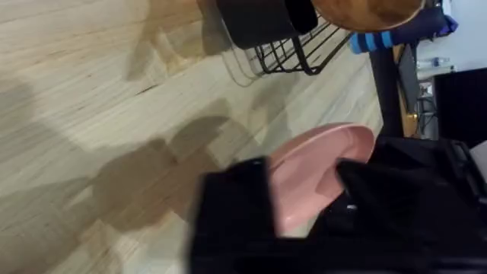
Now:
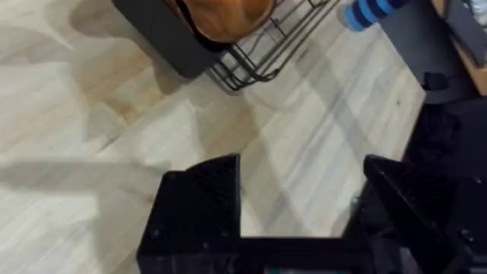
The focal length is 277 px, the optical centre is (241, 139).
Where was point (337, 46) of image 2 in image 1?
[339, 61]
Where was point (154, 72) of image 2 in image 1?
[202, 29]
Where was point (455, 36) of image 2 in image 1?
[401, 82]
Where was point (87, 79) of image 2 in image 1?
[139, 10]
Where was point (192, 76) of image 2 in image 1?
[242, 46]
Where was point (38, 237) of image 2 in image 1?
[60, 173]
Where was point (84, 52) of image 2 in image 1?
out of view
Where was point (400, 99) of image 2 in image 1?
[368, 122]
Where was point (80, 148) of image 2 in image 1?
[120, 85]
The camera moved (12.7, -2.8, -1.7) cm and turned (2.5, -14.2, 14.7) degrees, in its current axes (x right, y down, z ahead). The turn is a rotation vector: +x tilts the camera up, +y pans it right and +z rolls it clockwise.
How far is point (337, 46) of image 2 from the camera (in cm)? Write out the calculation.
Match in image 1: (339, 61)
Lens distortion: small
With the camera's turn undone = (339, 61) rotated by (-2.5, 14.2, -14.7) degrees = (397, 31)
Disparity in x = 397 - 337 = 60 px
Pixels from centre = 397 - 241 = 156 px
Depth = (focal length · move right - pixels from centre · move ahead) / disparity = (277 · 12.7 - 156 · (-1.7)) / 60 = (3517.9 - (-265.2)) / 60 = 3783.1 / 60 = 63.1 cm
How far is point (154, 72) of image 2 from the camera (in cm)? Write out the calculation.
Match in image 1: (202, 29)
Lens distortion: small
With the camera's turn undone = (202, 29) rotated by (-2.5, 14.2, -14.7) degrees = (246, 49)
Disparity in x = 246 - 154 = 92 px
Pixels from centre = 246 - 241 = 5 px
Depth = (focal length · move right - pixels from centre · move ahead) / disparity = (277 · 12.7 - 5 · (-1.7)) / 92 = (3517.9 - (-8.5)) / 92 = 3526.4 / 92 = 38.3 cm
